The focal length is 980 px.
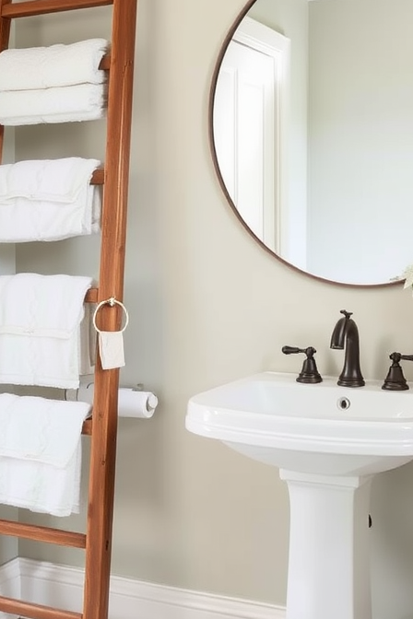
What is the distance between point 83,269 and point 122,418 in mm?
472

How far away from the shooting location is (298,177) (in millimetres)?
2652

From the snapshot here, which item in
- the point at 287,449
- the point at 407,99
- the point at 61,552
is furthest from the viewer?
the point at 61,552

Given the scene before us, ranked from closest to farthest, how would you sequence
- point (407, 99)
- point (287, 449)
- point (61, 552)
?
point (287, 449)
point (407, 99)
point (61, 552)

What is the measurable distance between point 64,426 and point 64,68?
3.19 feet

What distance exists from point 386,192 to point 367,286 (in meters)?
0.25

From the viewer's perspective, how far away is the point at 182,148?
282 cm

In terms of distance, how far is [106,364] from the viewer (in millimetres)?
2579

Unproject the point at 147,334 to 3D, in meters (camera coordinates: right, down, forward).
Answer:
(-0.18, 0.08, 2.91)

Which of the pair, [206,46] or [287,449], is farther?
[206,46]

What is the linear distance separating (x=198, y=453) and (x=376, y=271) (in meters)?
0.76

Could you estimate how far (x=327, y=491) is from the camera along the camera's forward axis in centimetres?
225

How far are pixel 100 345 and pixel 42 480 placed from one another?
0.41 metres

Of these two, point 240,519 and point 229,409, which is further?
point 240,519

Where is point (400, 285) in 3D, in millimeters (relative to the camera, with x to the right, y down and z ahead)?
(505, -64, 2546)

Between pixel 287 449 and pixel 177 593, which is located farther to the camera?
pixel 177 593

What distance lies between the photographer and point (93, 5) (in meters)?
2.81

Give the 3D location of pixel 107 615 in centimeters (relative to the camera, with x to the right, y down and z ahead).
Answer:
(-27, 85, 273)

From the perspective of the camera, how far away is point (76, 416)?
263 centimetres

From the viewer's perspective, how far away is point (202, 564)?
2.88 m

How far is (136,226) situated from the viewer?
2898 millimetres

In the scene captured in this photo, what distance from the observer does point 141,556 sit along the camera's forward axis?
2969 mm

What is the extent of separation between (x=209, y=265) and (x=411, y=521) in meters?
0.89
